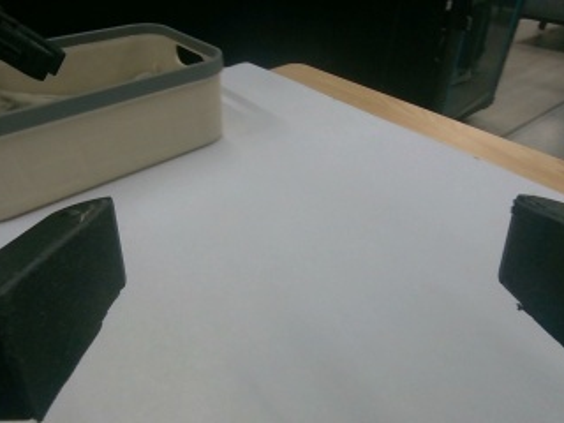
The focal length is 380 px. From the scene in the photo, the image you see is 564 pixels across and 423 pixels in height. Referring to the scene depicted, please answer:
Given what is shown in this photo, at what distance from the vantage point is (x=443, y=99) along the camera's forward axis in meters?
1.58

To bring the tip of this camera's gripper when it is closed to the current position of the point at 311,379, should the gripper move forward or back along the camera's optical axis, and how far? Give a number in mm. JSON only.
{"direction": "forward", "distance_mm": 99}

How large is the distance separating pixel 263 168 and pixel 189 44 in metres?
0.18

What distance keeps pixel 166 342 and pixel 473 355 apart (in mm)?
181

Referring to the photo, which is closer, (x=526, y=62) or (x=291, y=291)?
(x=291, y=291)

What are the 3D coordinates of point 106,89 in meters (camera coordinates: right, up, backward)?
(-0.143, 0.100, -0.312)

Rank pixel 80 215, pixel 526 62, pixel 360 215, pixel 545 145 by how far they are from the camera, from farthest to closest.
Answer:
1. pixel 526 62
2. pixel 545 145
3. pixel 360 215
4. pixel 80 215

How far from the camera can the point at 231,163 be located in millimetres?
388

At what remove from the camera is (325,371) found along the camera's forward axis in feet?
0.71

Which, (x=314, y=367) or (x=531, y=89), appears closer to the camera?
(x=314, y=367)

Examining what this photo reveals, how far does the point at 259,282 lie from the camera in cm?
26.7

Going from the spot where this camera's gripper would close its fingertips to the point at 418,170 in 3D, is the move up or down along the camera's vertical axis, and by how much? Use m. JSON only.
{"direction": "up", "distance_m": 0.047}

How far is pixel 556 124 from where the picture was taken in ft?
6.49

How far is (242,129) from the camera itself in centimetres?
44.3

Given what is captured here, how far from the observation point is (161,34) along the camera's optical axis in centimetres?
47.4

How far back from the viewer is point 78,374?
217 mm

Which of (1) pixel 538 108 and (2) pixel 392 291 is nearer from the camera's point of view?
(2) pixel 392 291

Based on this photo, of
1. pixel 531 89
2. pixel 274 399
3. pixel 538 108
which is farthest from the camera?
pixel 531 89

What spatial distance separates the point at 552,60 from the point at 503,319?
332.2cm

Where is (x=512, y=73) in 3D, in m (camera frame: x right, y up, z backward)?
(1.555, 0.935, -2.565)

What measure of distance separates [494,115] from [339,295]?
86.75 inches

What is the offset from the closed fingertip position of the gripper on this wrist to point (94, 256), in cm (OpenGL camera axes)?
(-4.7, -0.3, 3.5)

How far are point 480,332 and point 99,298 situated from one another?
0.23 meters

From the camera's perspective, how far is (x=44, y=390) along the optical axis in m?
0.06

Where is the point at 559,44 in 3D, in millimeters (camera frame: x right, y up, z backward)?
(2232, 1339, -3047)

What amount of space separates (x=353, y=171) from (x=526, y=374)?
218 mm

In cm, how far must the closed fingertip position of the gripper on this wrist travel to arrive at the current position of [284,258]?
17.5
